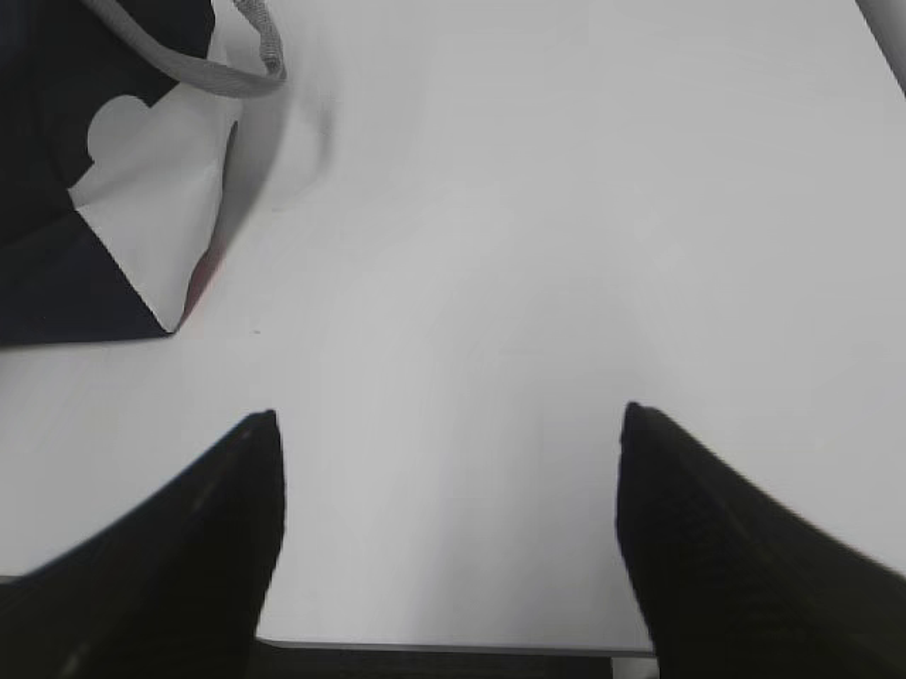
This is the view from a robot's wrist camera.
- in-plane offset from the gripper's centerline to the grey handle near (211, 68): left: 11.8 cm, up: 3.9 cm
- lateral gap from the fingertips to the bag near (84, 170): left: 18.1 cm
- the bag near (84, 170) depth along approach from the jaw tips: 25.9 cm
